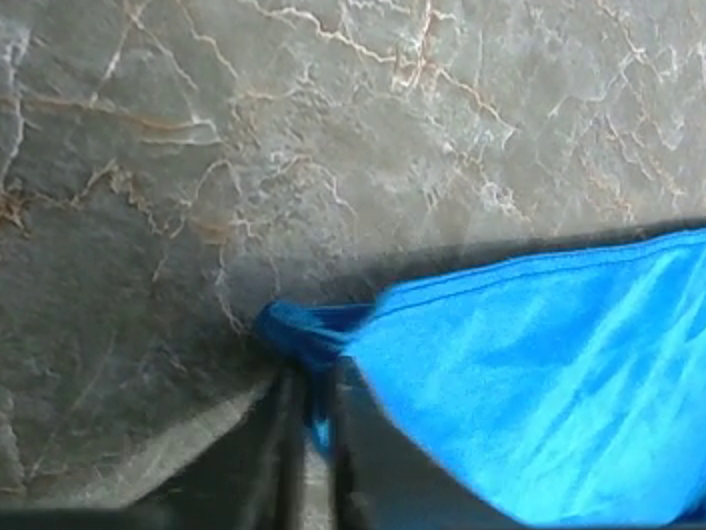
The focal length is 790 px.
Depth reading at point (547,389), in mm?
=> About 246 millimetres
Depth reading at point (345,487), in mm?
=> About 86 millimetres
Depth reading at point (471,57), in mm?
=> About 171 millimetres
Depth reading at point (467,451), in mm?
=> About 219 millimetres
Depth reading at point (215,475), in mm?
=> About 88 millimetres
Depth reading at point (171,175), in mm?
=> About 121 millimetres
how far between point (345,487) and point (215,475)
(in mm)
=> About 15 millimetres
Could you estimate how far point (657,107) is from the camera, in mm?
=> About 257 millimetres
